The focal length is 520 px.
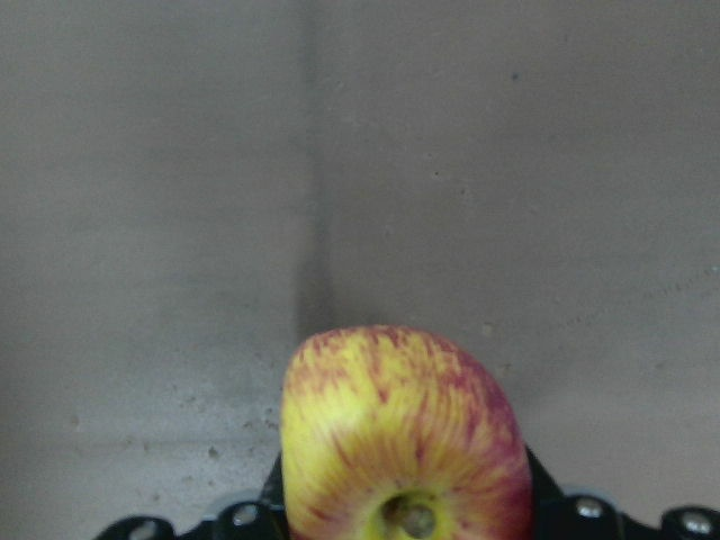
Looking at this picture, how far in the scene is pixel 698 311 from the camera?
16.1cm

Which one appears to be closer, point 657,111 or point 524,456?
point 524,456

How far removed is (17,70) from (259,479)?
14.9 centimetres

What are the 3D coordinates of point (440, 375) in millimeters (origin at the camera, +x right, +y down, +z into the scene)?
(15, 23, 109)

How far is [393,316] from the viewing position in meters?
0.163

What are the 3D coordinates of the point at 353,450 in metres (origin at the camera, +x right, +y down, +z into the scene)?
(-0.003, 0.036, 0.100)

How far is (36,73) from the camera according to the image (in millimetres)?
159

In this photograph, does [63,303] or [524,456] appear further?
[63,303]

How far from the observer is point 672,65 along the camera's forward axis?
0.154 meters

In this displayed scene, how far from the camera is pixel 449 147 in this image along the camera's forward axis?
15.8 cm

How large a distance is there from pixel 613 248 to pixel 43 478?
199 millimetres

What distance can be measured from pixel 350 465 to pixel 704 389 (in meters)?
0.127

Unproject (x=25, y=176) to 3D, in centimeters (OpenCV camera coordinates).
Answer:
(-10.7, -2.8, 16.2)

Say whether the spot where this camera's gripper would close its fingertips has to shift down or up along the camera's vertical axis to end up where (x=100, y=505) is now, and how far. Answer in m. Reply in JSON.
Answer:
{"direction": "down", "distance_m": 0.019}

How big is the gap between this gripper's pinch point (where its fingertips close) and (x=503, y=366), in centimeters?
4.3

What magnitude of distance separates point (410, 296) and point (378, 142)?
4.8 centimetres

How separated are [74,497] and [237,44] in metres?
0.156

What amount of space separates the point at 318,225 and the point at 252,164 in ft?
0.090

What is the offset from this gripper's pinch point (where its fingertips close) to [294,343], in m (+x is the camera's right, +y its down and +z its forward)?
(-0.034, -0.036, 0.005)

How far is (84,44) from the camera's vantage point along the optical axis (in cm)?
15.7

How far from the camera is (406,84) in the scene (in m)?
0.156

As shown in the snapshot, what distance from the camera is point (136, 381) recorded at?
16.7 centimetres

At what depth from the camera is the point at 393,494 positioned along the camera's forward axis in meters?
0.103

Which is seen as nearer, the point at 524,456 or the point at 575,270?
the point at 524,456

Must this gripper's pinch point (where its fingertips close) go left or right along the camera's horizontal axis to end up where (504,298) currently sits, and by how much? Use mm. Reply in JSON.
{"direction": "right", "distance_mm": 32}
